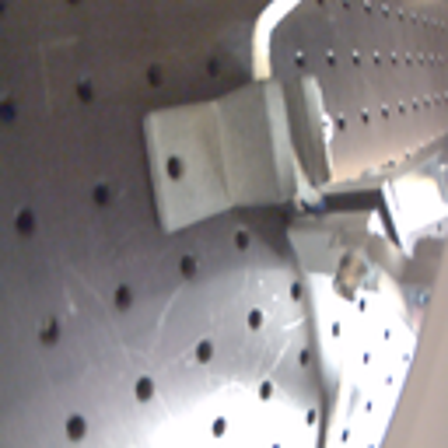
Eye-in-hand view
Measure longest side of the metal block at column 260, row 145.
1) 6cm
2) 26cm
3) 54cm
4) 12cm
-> 1
